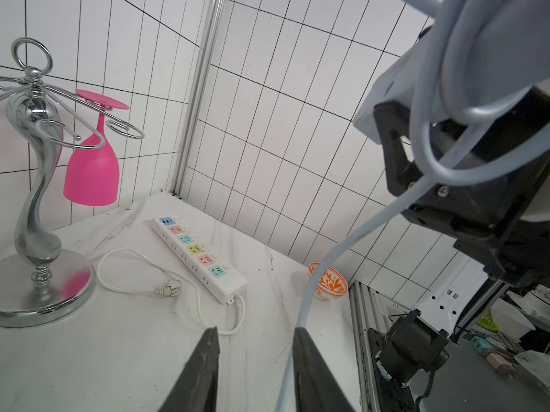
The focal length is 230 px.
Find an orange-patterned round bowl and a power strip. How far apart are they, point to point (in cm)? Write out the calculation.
Orange-patterned round bowl: pixel (332, 286), depth: about 64.6 cm
Power strip: pixel (217, 275), depth: about 51.5 cm
Gap in the image plane: about 30.7 cm
Depth gap = 64.6 - 51.5 = 13.1 cm
Straight-line distance = sqrt(gap in the image plane^2 + depth gap^2) = sqrt(30.7^2 + 13.1^2) = 33.4 cm
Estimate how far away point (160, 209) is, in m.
0.71
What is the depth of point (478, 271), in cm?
39.5
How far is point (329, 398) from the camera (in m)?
0.06
